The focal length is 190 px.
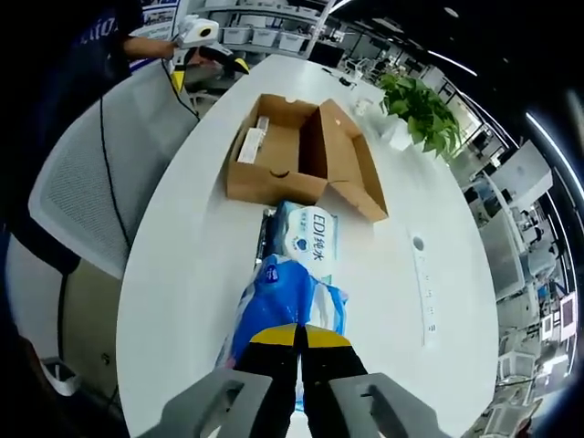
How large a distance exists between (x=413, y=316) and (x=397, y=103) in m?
0.590

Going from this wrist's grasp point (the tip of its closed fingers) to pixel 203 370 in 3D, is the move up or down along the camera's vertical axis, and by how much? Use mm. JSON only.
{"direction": "down", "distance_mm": 127}

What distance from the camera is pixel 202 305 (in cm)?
23.1

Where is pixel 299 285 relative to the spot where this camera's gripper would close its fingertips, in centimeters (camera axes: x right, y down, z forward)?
(-1.2, -1.7, 1.7)

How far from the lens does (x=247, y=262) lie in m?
0.282

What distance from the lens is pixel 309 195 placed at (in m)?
0.310

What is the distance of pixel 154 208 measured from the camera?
26.5cm

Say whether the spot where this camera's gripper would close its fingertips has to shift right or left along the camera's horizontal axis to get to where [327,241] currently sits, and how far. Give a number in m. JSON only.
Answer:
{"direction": "right", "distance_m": 0.024}

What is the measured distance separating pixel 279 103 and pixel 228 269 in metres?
0.415

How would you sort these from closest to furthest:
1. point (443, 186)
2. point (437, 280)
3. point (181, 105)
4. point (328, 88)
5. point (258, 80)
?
point (181, 105), point (437, 280), point (258, 80), point (443, 186), point (328, 88)

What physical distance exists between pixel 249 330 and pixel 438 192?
0.796m

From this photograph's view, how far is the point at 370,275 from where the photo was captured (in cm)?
33.9

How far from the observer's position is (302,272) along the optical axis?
15.5 cm

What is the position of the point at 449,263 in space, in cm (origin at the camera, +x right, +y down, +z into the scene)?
(44.0, 8.2, 44.4)

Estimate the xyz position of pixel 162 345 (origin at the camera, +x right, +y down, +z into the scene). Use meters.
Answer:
(-0.192, 0.153, 0.183)

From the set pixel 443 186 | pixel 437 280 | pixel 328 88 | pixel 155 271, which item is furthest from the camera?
pixel 328 88

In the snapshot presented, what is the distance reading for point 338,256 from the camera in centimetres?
33.6

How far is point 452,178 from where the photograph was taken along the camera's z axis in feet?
2.600

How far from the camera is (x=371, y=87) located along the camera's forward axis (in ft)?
3.990

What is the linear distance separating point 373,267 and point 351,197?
0.469 ft

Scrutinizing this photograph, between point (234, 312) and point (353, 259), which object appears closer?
point (234, 312)

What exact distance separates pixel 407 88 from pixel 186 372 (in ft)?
2.917

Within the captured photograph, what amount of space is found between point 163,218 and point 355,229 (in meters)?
0.359

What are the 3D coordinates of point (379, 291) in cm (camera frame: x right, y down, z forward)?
(14.6, 10.5, 32.9)

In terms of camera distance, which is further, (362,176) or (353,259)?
(362,176)

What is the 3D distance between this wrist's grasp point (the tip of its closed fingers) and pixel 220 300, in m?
0.174
